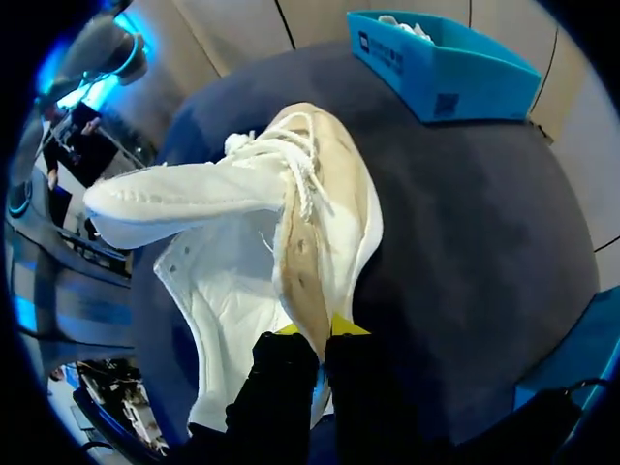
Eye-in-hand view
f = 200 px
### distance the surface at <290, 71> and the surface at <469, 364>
27.3 inches

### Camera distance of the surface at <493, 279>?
6.9 inches

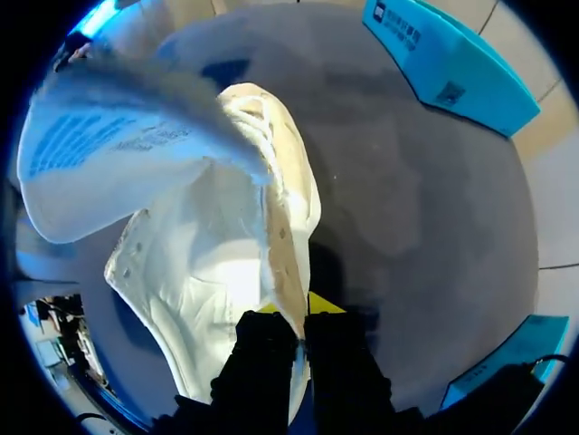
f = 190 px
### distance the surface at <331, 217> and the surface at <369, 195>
1.7 inches

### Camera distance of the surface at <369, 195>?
6.9 inches

